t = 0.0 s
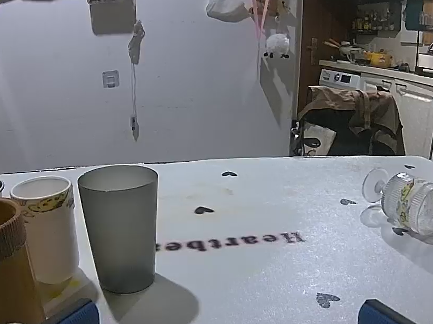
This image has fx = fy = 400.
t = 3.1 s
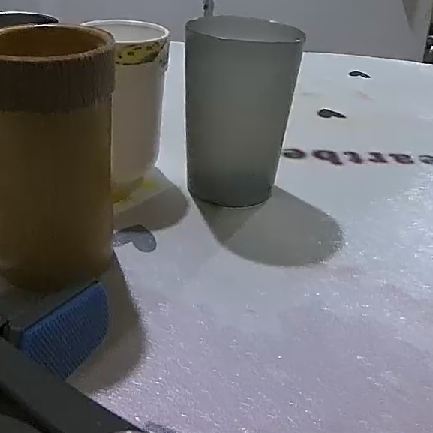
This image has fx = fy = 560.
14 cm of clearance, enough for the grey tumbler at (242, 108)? yes
